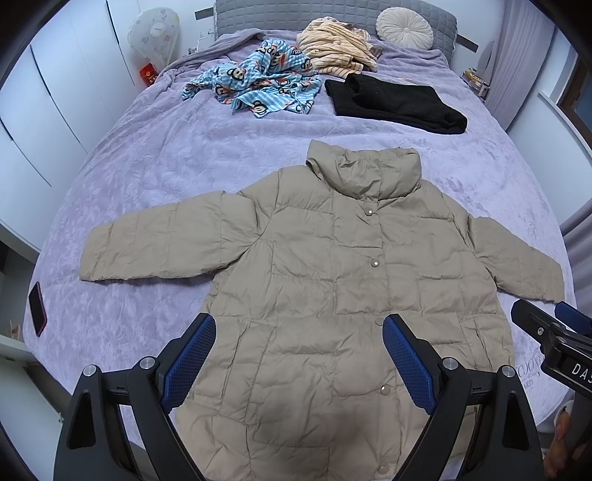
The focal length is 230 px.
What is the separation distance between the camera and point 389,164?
403 mm

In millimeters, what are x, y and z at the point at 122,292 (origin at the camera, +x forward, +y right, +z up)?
(340, -339, -77)

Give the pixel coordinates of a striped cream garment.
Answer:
(337,51)

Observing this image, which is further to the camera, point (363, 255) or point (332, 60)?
point (332, 60)

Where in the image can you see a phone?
[37,309]

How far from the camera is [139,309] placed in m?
0.327

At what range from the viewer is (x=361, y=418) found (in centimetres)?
22.7

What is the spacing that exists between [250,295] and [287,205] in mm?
170

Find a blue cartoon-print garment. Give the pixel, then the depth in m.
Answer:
[258,85], 0.586 m

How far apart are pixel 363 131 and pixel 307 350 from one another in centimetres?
54.0

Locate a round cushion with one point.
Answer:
(403, 27)

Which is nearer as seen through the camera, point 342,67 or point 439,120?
point 439,120

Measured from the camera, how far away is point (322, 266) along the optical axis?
14.26 inches

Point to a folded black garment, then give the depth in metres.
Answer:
(392, 99), 0.569 metres

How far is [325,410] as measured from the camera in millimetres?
236

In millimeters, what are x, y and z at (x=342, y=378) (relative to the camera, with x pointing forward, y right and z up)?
(259, 57, -163)

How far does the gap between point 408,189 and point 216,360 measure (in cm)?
44.4

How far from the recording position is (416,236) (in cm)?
38.5

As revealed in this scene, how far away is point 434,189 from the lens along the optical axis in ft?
1.346

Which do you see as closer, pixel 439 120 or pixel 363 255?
pixel 363 255

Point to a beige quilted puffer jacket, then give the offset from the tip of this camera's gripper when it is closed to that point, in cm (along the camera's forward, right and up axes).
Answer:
(333, 288), offset (21.4, 5.4, -2.1)

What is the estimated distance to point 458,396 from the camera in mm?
51

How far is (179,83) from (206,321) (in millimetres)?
1098
